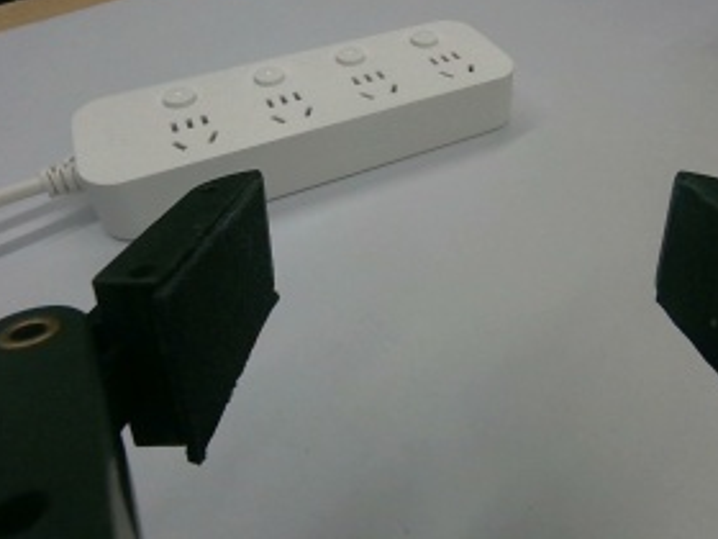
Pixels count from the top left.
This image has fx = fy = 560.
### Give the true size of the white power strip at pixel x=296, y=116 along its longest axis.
20.1 centimeters

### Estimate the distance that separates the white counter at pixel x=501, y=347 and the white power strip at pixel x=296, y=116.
13.2 centimeters

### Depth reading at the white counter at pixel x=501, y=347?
20.0 centimeters

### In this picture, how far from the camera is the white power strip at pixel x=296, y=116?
24.3 centimeters

